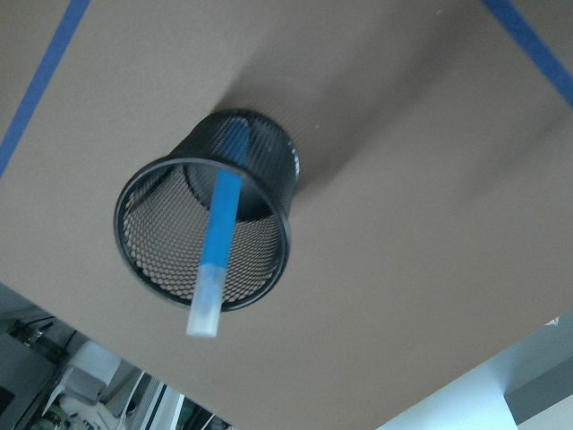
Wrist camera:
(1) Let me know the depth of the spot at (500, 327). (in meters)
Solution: Approximately 0.347 m.
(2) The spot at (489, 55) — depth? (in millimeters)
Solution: It's about 254 mm away.
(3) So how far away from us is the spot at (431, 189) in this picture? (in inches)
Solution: It's 11.7 in away.
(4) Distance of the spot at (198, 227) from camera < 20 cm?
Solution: Nope.
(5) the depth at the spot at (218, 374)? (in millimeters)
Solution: Looks like 408 mm.
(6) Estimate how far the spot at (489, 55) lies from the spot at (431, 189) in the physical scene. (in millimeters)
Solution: Straight line: 94 mm.
